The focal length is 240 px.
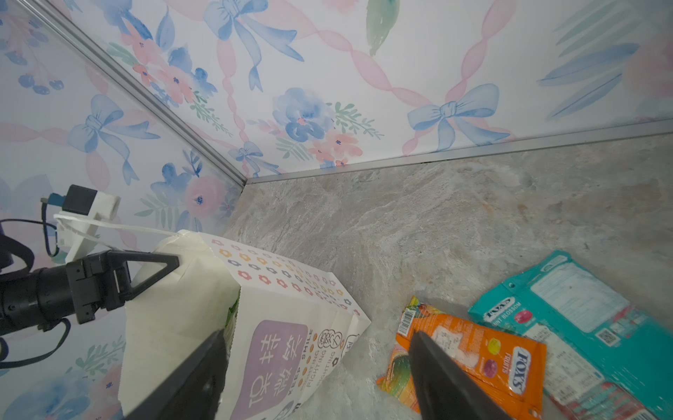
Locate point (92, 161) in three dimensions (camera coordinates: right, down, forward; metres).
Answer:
(-0.551, -0.110, 0.567)

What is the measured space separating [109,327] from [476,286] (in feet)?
2.630

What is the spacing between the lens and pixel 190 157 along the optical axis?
75.2 centimetres

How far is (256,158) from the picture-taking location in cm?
75.5

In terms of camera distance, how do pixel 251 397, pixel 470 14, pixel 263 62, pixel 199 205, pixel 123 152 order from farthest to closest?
pixel 199 205, pixel 123 152, pixel 263 62, pixel 470 14, pixel 251 397

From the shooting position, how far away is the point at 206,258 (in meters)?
0.361

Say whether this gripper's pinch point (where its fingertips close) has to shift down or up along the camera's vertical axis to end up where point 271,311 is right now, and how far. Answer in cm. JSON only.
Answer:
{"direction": "down", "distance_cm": 3.7}

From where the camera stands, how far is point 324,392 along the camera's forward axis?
0.373 meters

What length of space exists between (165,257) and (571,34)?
613 millimetres

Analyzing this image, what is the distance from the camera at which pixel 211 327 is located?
372 millimetres

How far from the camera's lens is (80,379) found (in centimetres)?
53.7

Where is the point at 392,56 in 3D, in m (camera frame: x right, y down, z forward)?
(0.118, -0.238, 0.391)

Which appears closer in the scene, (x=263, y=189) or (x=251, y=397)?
(x=251, y=397)

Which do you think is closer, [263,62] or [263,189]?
[263,62]

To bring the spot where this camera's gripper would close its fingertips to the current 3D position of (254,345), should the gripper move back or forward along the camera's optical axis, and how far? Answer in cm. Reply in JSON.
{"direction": "forward", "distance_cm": 11.0}

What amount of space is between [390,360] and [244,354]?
22.9 centimetres

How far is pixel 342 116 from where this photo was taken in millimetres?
519

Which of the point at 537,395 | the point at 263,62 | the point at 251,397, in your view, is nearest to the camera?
the point at 251,397

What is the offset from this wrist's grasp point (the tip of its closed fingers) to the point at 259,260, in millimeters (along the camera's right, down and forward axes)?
(-72, 3, 174)

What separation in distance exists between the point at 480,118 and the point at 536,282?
27.7 centimetres

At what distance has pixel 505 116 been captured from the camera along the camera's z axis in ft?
1.358

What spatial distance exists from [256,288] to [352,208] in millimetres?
364

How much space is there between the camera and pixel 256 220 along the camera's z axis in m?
0.698

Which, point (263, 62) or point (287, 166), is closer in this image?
point (263, 62)

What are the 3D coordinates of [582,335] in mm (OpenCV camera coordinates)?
(281, 126, 253)

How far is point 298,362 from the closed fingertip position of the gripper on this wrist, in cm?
19.4

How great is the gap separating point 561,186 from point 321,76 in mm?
435
